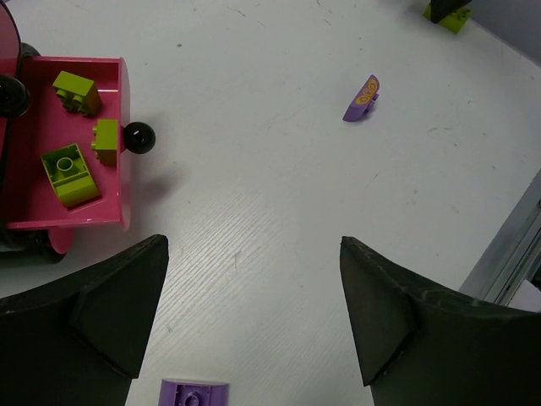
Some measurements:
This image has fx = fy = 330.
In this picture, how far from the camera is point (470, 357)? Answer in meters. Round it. 0.05 meters
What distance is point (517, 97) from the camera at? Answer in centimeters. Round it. 49 centimeters
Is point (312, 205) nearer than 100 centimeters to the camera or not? yes
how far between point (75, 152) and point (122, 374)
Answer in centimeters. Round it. 25 centimeters
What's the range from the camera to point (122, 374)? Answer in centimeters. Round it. 10 centimeters
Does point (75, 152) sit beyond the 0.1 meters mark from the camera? yes
